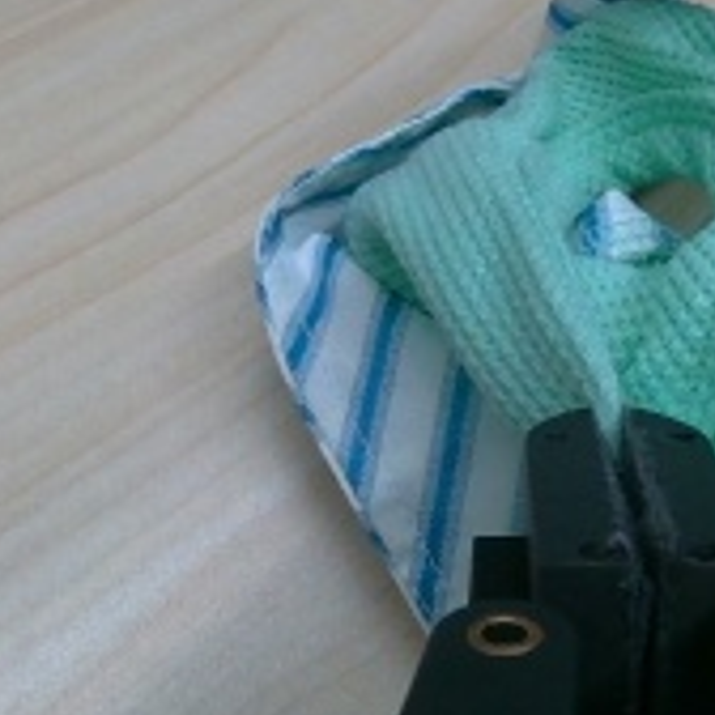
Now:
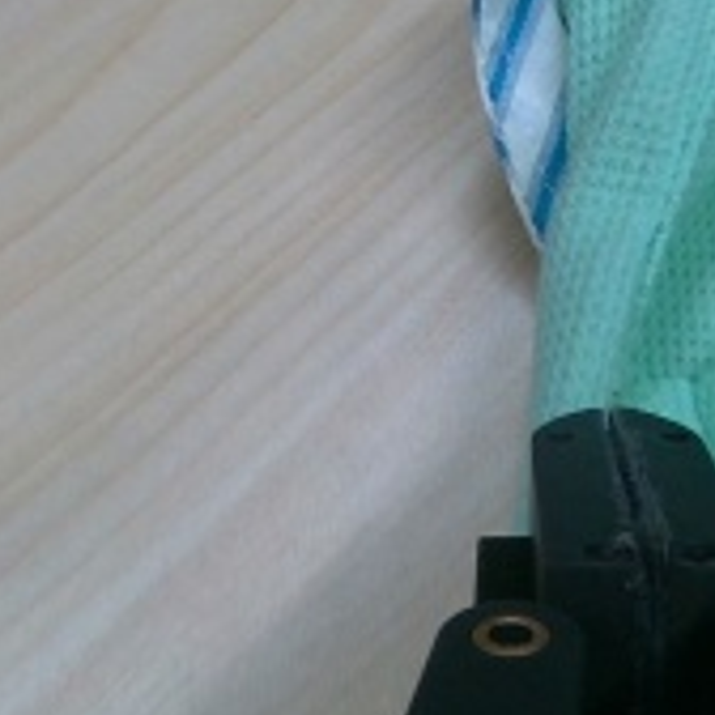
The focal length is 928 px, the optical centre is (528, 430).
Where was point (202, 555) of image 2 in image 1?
[286, 508]
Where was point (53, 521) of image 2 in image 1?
[154, 466]
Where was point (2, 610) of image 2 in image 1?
[104, 538]
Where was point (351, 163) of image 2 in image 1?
hidden
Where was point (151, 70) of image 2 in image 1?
[258, 97]
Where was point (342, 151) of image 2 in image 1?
hidden
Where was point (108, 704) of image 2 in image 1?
[197, 627]
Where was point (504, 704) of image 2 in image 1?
on the gripper
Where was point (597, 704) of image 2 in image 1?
on the gripper
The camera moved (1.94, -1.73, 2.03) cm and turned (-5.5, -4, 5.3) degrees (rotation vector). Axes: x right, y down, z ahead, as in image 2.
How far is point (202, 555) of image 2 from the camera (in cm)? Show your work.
In image 1: (286, 508)
Lens distortion: small
Corrected for the turn = (286, 508) rotated by (5.5, 4, -5.3) degrees = (359, 437)
Parallax in x = 359 - 202 = 157 px
Pixels from centre = 359 - 528 = -169 px
Depth = (focal length * move right - pixels from centre * move ahead) / parallax = (928 * 1.94 - (-169) * 2.03) / 157 = (1800.32 - (-343.07)) / 157 = 2143.39 / 157 = 13.7 cm
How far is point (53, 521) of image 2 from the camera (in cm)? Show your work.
In image 1: (154, 466)
Lens distortion: small
Corrected for the turn = (154, 466) rotated by (5.5, 4, -5.3) degrees = (228, 408)
Parallax in x = 228 - 53 = 175 px
Pixels from centre = 228 - 528 = -300 px
Depth = (focal length * move right - pixels from centre * move ahead) / parallax = (928 * 1.94 - (-300) * 2.03) / 175 = (1800.32 - (-609)) / 175 = 2409.32 / 175 = 13.8 cm
